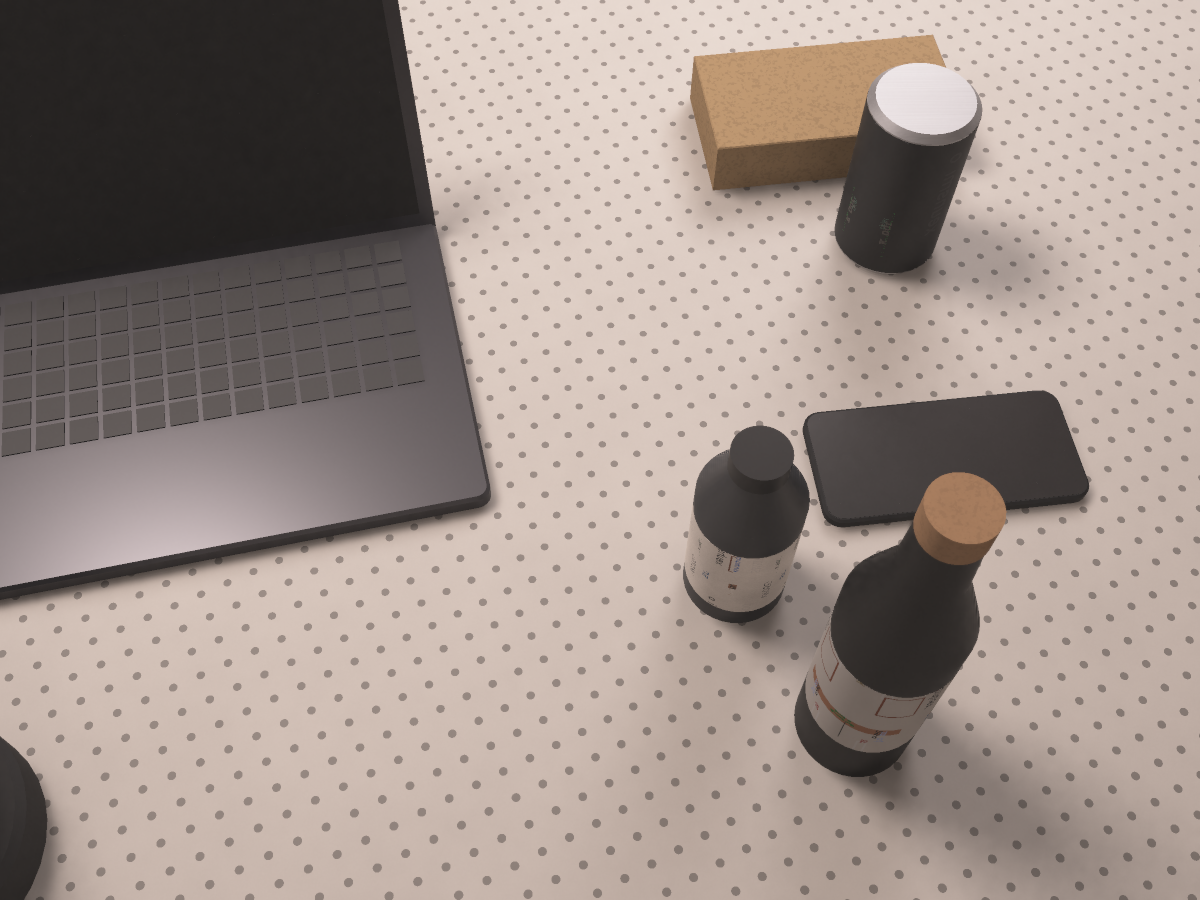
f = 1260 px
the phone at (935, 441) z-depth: 73.9 centimeters
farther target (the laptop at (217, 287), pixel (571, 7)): pixel (571, 7)
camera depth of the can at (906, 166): 72.8 centimeters
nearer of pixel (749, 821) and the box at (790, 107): pixel (749, 821)
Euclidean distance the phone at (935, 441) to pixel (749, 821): 25.0 centimeters
